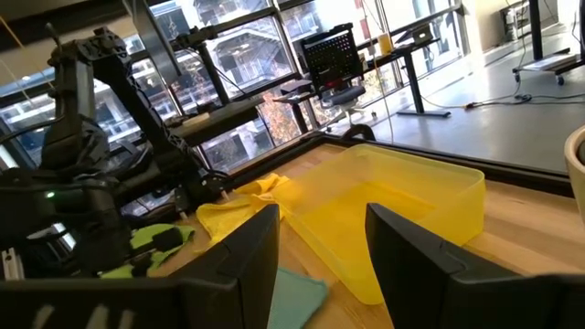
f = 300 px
From the wrist camera, does the yellow tray at (402, 201) show up left or right of the gripper? Answer in JSON.

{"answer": "right"}

Project the fingertip-to-yellow tray at (402, 201) vector onto the approach axis: how long is it in cm? Answer in JSON.

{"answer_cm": 29.1}

